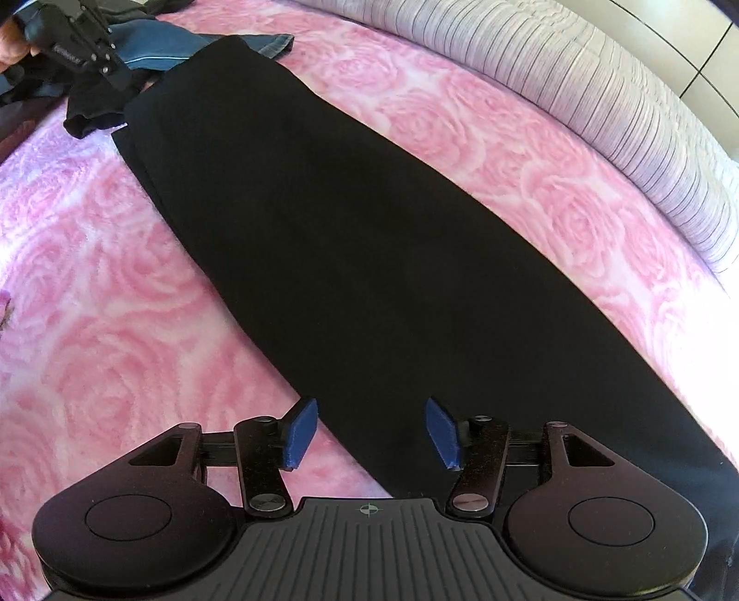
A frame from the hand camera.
Could you estimate how far the point at column 179, row 113 is from the camera, in millimetres? Reply in plain English.
About 261 mm from the camera.
Tell me the distance from the viewpoint to the point at column 370, row 236. Give it in millimetres. Reply in plain English.
It's roughly 242 mm from the lens.
Could you estimate how far the point at column 562, row 314 is from the camera, in millimetres? Reply in plain English.
242 mm.
camera to the point at column 390, row 340 distance pls
Give it in millimetres. Reply in plain English.
Approximately 220 mm.
Am I right that the point at column 556, row 385 is closer to the camera than the point at column 229, row 107, or not?
Yes
Range to the point at column 354, row 288, in millimetres? Reply in plain English.
I'd estimate 226 mm.
In the actual world, the point at column 354, row 288 is how far from the point at column 556, row 385, in millimetres? Reply in plain English.
My estimate is 159 mm.
